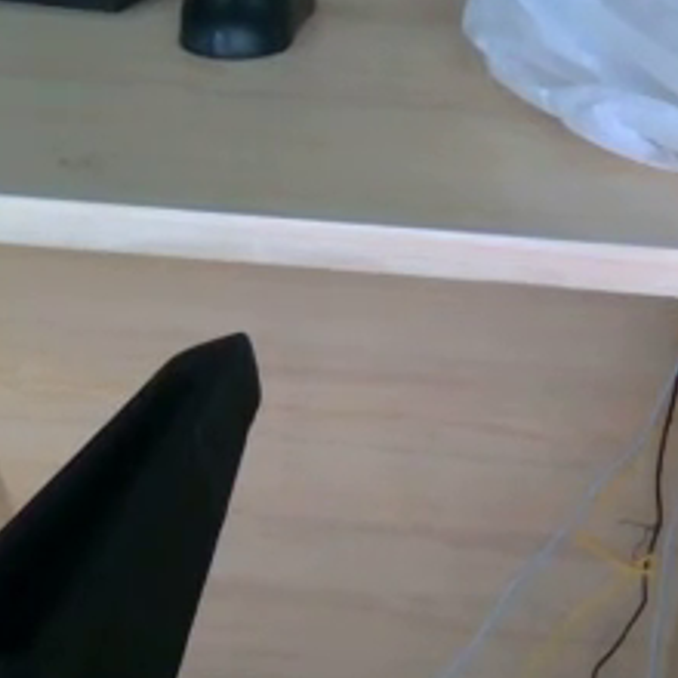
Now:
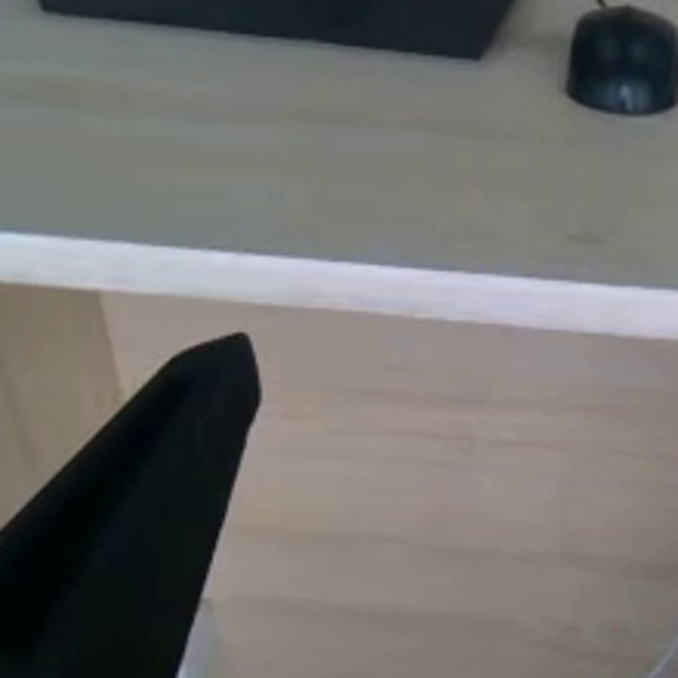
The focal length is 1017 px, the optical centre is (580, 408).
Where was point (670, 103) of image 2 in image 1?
[278, 48]
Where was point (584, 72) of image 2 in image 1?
[193, 21]
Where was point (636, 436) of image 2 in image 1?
[456, 404]
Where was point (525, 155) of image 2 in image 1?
[87, 91]
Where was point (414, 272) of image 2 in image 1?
out of view
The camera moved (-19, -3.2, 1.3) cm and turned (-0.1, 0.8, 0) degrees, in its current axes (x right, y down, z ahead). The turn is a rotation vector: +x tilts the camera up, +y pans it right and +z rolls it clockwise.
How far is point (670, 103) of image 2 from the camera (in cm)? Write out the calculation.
Match in image 1: (278, 48)
Lens distortion: small
Corrected for the turn = (278, 48) rotated by (0.1, -0.8, 0) degrees = (262, 44)
Shift in x = 262 - 670 = -408 px
Pixels from centre = 262 - 580 = -318 px
Depth = (focal length * move right - pixels from centre * move ahead) / shift = (1017 * (-19) - (-318) * 1.3) / (-408) = (-19323 - (-413.4)) / (-408) = -18909.6 / (-408) = 46.3 cm
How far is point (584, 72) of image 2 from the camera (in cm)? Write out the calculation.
Match in image 1: (193, 21)
Lens distortion: small
Corrected for the turn = (193, 21) rotated by (0.1, -0.8, 0) degrees = (176, 17)
Shift in x = 176 - 584 = -408 px
Pixels from centre = 176 - 580 = -404 px
Depth = (focal length * move right - pixels from centre * move ahead) / shift = (1017 * (-19) - (-404) * 1.3) / (-408) = (-19323 - (-525.2)) / (-408) = -18797.8 / (-408) = 46.1 cm
